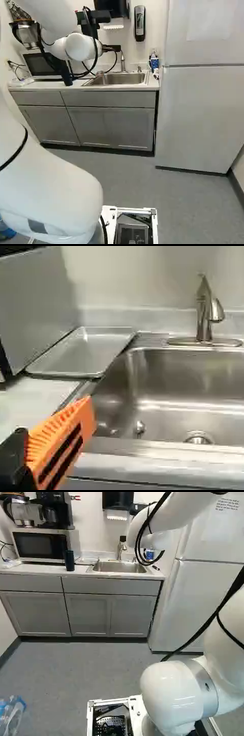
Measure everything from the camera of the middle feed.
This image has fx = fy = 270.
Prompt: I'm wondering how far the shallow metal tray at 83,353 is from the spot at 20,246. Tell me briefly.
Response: 35.4 cm or so.

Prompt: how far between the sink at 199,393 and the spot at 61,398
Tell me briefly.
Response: Somewhere around 43.8 cm.

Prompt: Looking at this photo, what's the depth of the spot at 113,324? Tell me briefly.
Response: Somewhere near 106.9 cm.

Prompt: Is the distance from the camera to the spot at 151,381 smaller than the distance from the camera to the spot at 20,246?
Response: No.

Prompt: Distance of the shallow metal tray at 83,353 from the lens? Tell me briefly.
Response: 95.5 cm, roughly.

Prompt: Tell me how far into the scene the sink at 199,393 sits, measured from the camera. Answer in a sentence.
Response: The camera is 91.5 cm from the sink at 199,393.

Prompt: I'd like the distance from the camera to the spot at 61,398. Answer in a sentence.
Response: It's 74.4 cm away.

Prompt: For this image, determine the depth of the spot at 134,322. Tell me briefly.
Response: About 103.5 cm.

